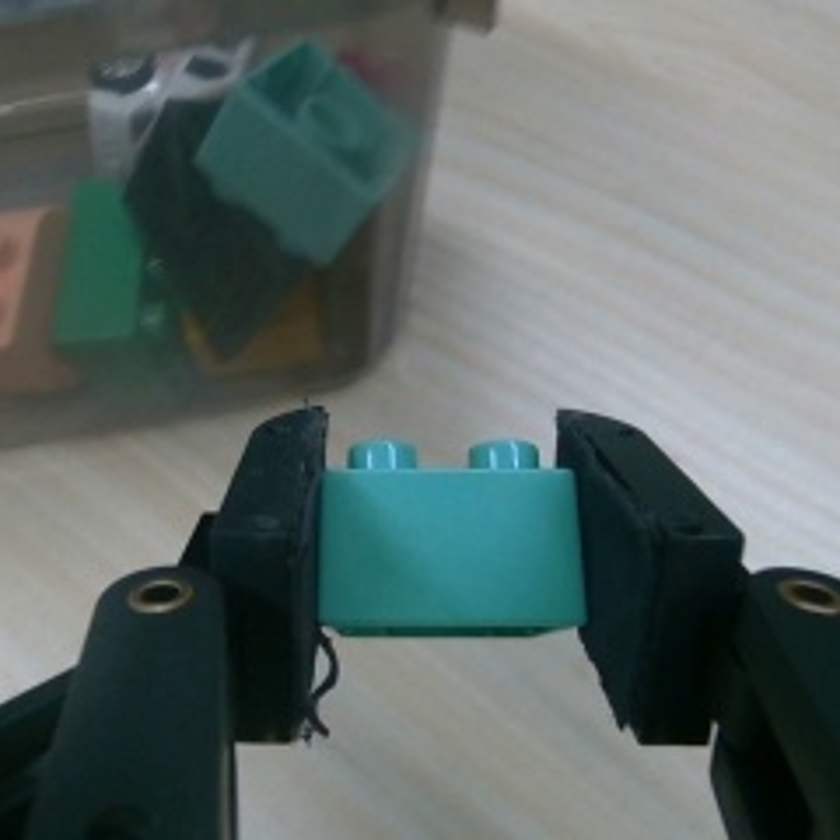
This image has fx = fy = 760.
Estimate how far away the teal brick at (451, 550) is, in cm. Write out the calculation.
True size: about 1.9 cm
Endpoints: (451, 470), (451, 635)
Apparent size = 635 - 470 = 165 px
Distance from the camera = focal length * true size / apparent size = 760 * 1.9 / 165 = 8.8 cm
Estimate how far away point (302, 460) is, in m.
0.087
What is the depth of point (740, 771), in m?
0.067
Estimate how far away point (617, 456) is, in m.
0.086
